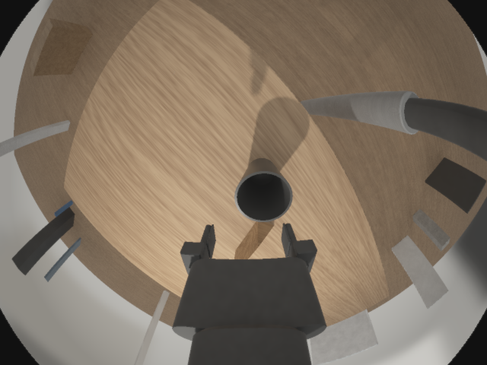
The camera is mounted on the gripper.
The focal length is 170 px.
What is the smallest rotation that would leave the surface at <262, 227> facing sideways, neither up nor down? 0 degrees
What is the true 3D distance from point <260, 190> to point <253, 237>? 9 cm
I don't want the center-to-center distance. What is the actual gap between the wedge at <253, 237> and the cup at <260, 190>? 6 cm
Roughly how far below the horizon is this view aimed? 66 degrees
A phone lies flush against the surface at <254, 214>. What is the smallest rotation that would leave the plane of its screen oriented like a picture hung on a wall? 7 degrees
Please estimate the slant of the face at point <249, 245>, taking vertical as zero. 0 degrees
